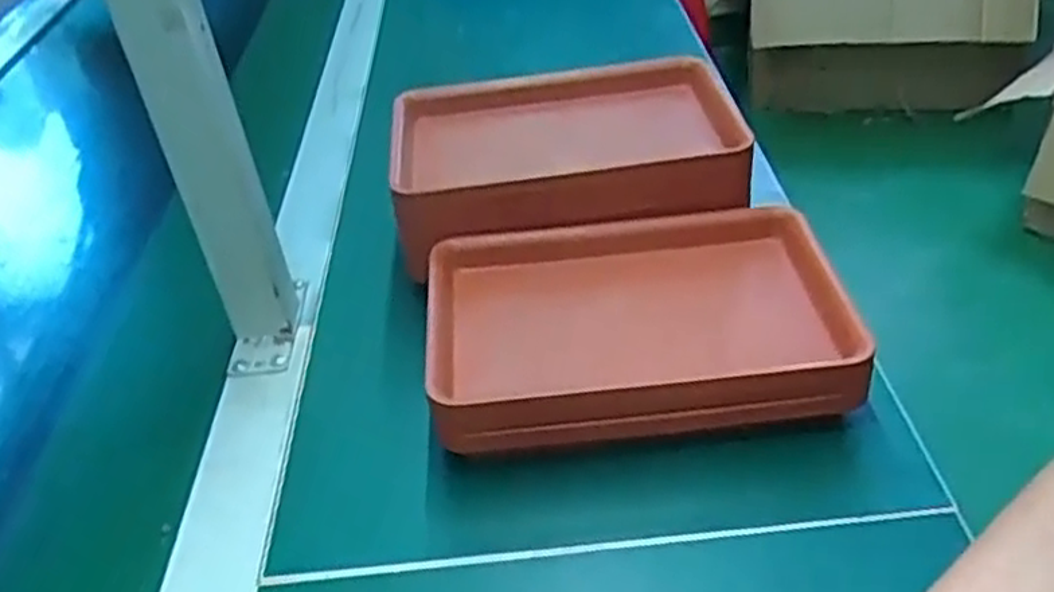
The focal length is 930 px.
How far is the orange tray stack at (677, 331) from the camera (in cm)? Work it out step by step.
Opposite edges: (425, 374), (867, 328)
Physical span ≈ 26.6 cm
Span in pixels = sqrt((867 - 425)^2 + (374 - 328)^2) = 444 px
Depth = focal length * physical span / span in pixels = 930 * 26.6 / 444 = 55.7 cm
